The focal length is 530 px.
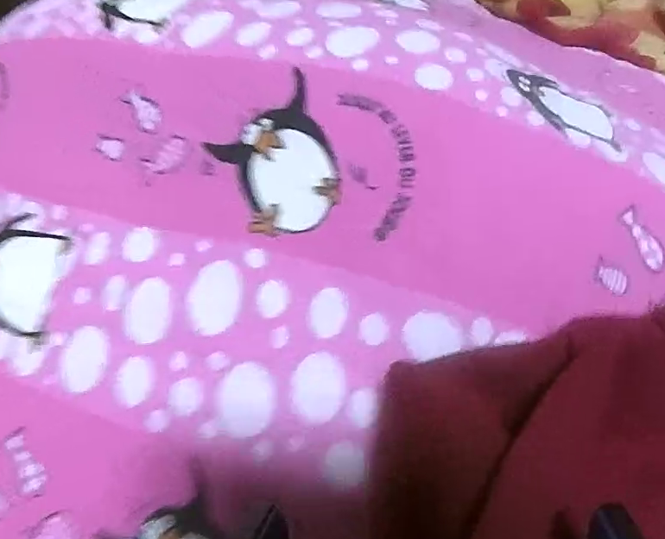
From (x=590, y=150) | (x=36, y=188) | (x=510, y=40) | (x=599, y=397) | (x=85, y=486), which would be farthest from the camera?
(x=510, y=40)

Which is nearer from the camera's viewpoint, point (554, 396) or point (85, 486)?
point (554, 396)

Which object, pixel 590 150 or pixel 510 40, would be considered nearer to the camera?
pixel 590 150

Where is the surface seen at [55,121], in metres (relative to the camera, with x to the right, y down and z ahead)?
(-0.121, -0.068, 0.202)

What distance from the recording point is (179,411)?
16.4 cm

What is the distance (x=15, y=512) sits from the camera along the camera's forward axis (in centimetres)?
13.9

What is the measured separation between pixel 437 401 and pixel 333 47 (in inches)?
5.40

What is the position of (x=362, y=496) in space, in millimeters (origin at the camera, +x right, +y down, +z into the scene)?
(8, 71, 156)

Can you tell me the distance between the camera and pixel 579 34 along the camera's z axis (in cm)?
28.1

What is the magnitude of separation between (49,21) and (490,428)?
0.263 metres

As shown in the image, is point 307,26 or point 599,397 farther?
point 307,26

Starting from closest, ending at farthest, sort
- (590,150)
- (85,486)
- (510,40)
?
(85,486), (590,150), (510,40)

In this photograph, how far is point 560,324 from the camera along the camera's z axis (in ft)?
0.534

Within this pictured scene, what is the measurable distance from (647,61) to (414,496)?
0.305m

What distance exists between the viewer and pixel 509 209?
0.550ft

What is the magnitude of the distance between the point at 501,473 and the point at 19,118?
0.240 metres

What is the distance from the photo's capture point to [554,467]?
0.374ft

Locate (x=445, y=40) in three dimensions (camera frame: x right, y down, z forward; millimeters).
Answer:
(41, -96, 202)

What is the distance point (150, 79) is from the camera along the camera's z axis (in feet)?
0.653

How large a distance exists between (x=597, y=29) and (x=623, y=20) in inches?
2.03

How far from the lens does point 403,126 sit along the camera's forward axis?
17.8 cm

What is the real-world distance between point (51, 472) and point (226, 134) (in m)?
0.131

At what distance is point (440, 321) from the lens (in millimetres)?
168
